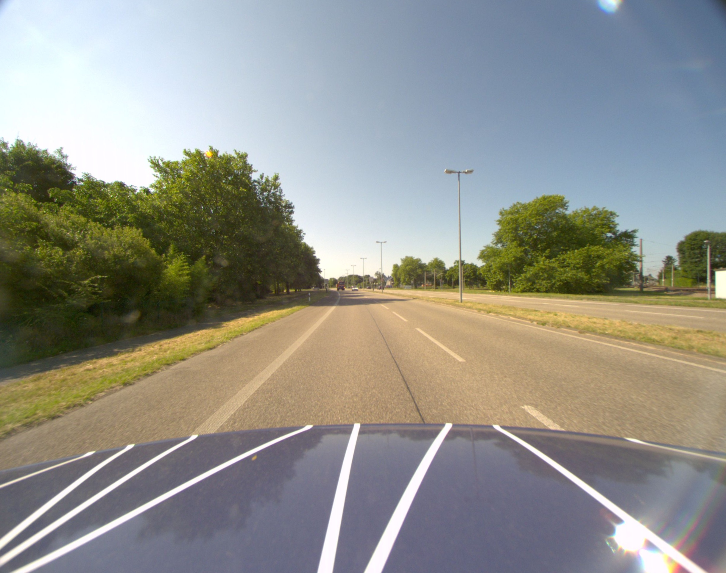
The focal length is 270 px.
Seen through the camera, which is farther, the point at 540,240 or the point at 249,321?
the point at 540,240

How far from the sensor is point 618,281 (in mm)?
49876

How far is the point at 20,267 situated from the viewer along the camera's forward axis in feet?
31.0

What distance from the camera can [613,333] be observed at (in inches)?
301

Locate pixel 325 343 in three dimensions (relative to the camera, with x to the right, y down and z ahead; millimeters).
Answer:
(-1142, 1695, 8051)

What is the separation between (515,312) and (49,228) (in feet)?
74.3

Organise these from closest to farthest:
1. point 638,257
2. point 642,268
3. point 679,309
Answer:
point 679,309 → point 638,257 → point 642,268

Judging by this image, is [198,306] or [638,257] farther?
[638,257]

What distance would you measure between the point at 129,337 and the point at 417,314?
529 inches

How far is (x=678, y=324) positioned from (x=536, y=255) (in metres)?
37.0

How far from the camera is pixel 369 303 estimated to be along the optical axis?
24.4m

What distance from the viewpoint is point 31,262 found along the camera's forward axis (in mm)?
9215

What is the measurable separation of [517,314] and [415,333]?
6627mm

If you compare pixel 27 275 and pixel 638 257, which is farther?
pixel 638 257

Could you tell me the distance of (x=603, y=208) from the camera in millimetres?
52169

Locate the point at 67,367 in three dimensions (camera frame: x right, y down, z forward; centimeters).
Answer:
(-845, 233, 754)

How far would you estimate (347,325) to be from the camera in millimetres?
11366

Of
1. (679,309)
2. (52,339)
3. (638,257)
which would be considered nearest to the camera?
(52,339)

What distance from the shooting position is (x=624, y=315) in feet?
43.5

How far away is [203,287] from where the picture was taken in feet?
58.2

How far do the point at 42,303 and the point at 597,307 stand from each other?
29135mm

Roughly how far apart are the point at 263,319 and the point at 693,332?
1738 centimetres

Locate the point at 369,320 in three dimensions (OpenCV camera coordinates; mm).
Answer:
(282, 1613, 12666)
